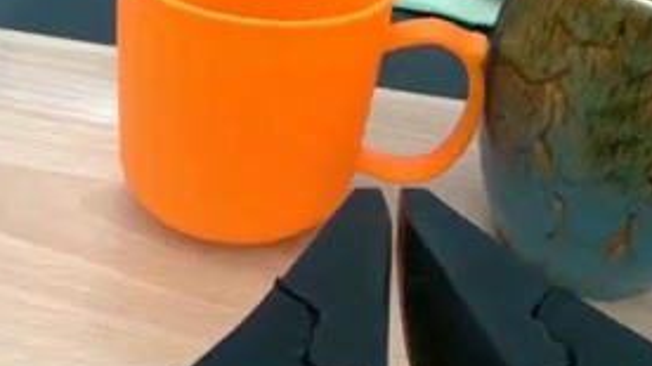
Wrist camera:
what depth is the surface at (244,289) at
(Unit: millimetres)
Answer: 229
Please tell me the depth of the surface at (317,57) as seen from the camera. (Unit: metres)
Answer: 0.191
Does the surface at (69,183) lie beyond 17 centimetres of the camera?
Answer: Yes
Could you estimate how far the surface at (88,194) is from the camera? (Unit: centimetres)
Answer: 24.7
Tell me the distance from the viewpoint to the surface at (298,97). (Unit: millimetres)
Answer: 198
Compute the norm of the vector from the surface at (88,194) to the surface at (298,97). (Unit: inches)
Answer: 3.5
